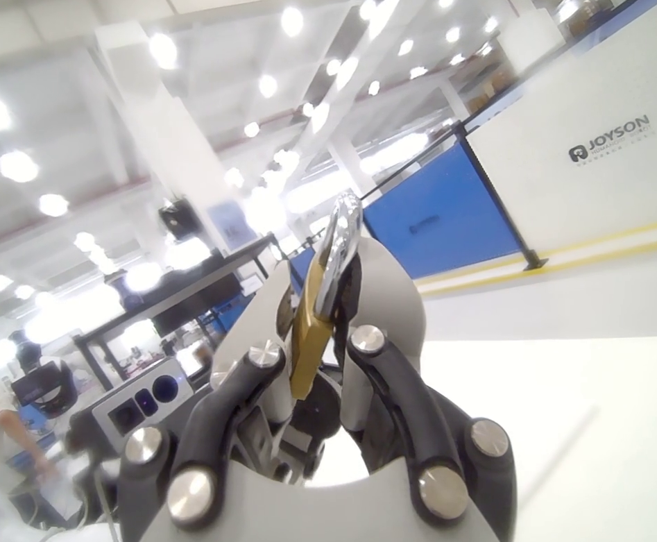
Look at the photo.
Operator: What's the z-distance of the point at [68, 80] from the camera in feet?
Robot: 8.1 feet
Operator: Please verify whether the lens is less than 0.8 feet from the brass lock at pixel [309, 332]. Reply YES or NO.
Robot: YES
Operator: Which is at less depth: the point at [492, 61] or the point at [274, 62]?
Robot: the point at [274, 62]
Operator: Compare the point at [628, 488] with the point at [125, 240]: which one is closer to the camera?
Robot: the point at [628, 488]
